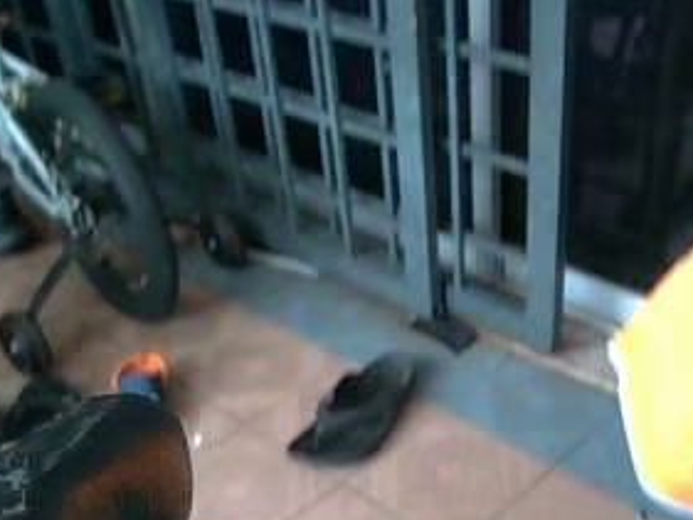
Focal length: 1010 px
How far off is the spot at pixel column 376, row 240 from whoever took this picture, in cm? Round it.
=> 155cm
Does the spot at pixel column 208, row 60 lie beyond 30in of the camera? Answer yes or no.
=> Yes
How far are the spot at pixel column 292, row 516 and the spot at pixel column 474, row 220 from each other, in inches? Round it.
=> 19in
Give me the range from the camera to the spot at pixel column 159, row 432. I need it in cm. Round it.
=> 10cm
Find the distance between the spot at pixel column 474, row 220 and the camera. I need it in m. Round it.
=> 1.41m
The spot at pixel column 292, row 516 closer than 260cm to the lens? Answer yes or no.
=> Yes
